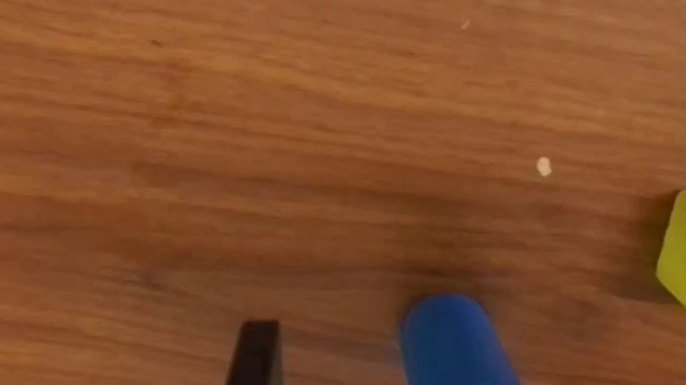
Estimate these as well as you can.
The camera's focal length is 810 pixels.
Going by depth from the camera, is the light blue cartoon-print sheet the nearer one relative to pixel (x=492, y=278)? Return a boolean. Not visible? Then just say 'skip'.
skip
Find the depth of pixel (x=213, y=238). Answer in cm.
24.8 cm
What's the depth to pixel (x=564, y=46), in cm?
23.4 cm
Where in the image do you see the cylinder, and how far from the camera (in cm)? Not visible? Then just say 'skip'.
(x=458, y=360), 21.2 cm
